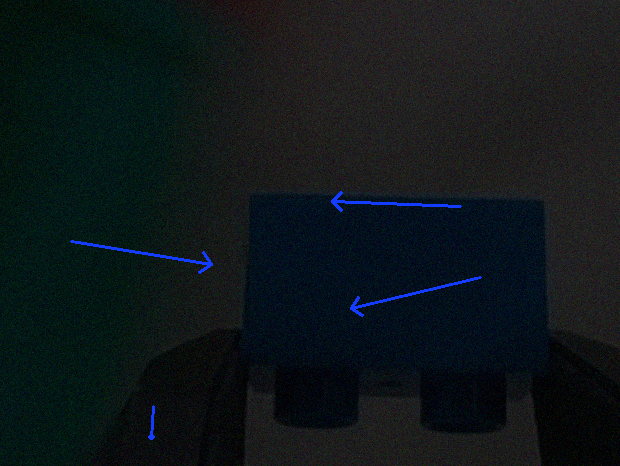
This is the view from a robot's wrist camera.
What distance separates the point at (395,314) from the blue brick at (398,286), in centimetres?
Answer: 0.3
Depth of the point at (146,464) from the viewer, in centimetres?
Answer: 6.8
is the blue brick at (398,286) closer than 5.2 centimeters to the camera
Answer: no
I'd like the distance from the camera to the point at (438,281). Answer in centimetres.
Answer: 9.3
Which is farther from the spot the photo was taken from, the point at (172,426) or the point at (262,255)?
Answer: point at (262,255)
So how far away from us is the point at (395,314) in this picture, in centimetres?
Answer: 9.2
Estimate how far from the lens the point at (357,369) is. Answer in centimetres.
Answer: 9.2
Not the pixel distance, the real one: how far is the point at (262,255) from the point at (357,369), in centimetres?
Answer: 1.5
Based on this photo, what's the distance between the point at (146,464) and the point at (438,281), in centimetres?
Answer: 3.8
